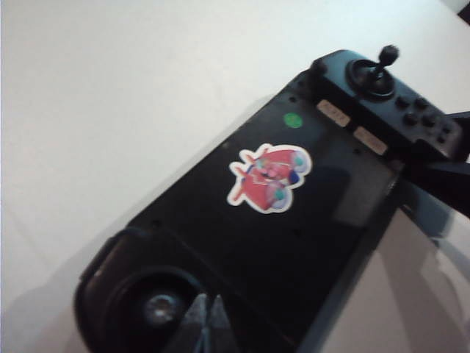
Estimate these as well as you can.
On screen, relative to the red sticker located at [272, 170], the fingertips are lower.
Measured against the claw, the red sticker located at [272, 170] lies right.
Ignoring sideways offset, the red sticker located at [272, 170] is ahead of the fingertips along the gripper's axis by 8 cm.
